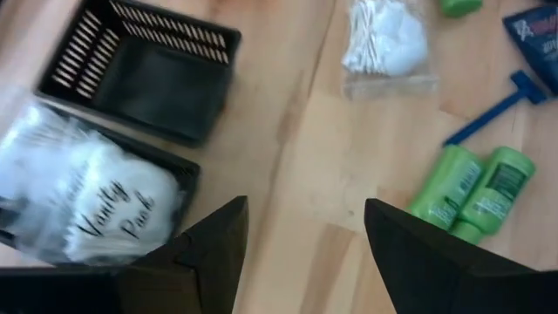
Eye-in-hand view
Q: If the gripper moves 9 centimetres in the direction it points, is it still short of the blue razor at pixel (493, 110), or not? Reply YES or NO.
A: YES
Q: What about the white crinkly packet at pixel (87, 201), within 10 centimetres of the jaw tips? Reply YES or NO.
A: NO
Q: Horizontal alignment with the blue razor at pixel (493, 110) requires moving which way, left or right?
A: To line up with the blue razor at pixel (493, 110), the gripper must shift right.
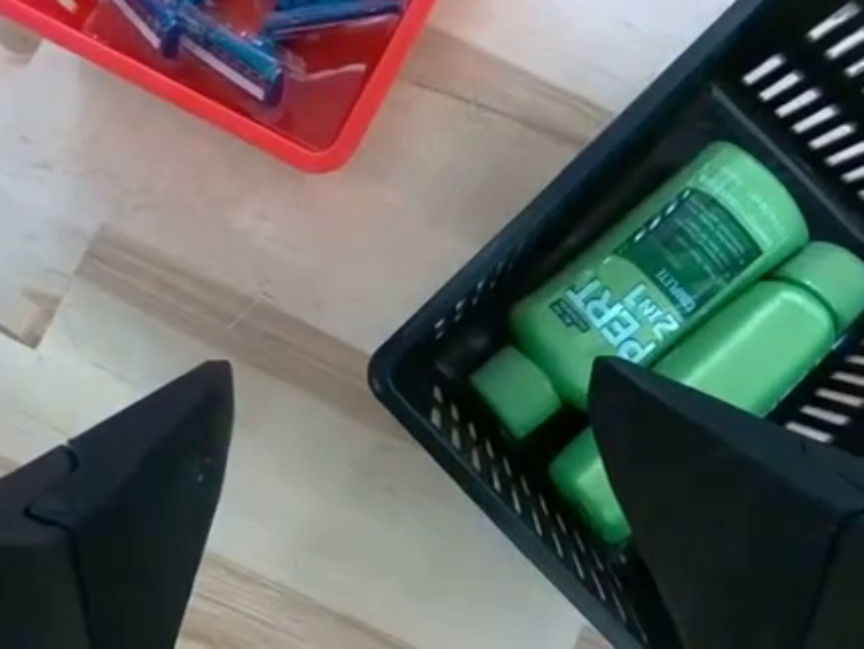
Q: If the gripper moves 5 centimetres in the direction it points, is it still short of the black basket at pixel (850, 187), or not? Reply YES or NO.
A: YES
Q: Horizontal alignment with the black basket at pixel (850, 187) requires moving which way, left or right?
A: To line up with the black basket at pixel (850, 187), the gripper must shift right.
